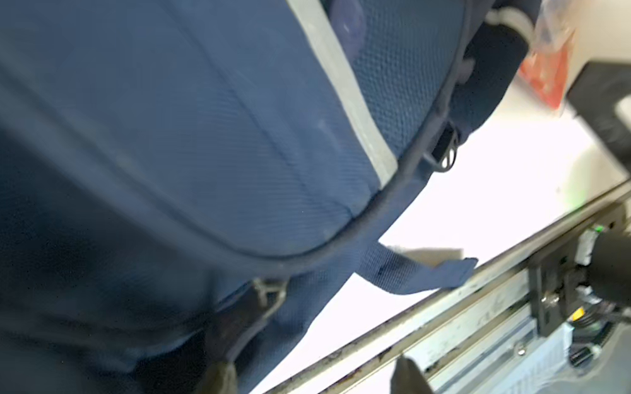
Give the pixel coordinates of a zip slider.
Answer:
(271, 288)

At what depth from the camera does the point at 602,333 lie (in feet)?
1.446

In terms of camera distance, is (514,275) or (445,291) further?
(514,275)

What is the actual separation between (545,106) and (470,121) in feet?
0.520

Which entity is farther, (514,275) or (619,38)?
(619,38)

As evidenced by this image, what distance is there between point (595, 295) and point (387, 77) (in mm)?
378

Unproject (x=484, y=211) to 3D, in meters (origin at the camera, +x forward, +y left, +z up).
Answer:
(0.332, -0.132, -0.009)

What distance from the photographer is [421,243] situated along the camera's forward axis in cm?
29.3

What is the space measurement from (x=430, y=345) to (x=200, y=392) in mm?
252

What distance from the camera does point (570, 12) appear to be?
35.1 centimetres

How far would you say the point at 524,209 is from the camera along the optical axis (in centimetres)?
36.5

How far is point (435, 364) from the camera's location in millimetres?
313

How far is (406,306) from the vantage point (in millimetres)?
289

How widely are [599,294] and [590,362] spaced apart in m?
0.090

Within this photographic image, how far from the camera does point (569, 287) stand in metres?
0.393

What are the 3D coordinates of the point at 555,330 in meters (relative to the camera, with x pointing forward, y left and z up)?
(0.398, -0.218, -0.111)

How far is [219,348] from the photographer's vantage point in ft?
0.381
